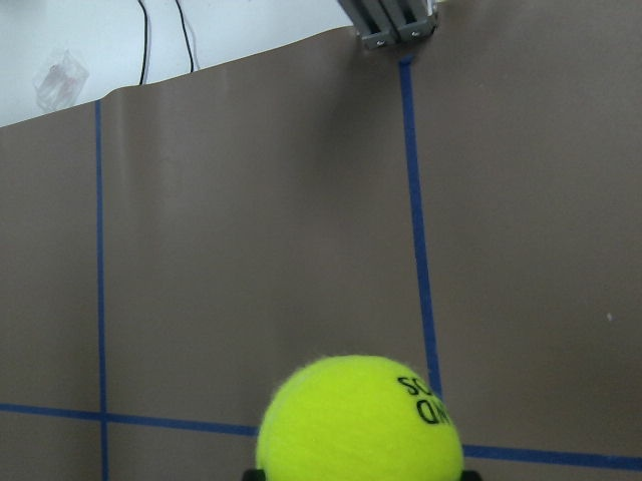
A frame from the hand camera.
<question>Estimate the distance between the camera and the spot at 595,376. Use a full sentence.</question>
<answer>In camera coordinates, the spot at 595,376 has a depth of 13.9 inches.</answer>
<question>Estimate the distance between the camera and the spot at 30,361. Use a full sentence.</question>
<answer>In camera coordinates, the spot at 30,361 has a depth of 24.2 inches.</answer>
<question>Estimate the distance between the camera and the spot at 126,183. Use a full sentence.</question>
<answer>In camera coordinates, the spot at 126,183 has a depth of 22.2 inches.</answer>
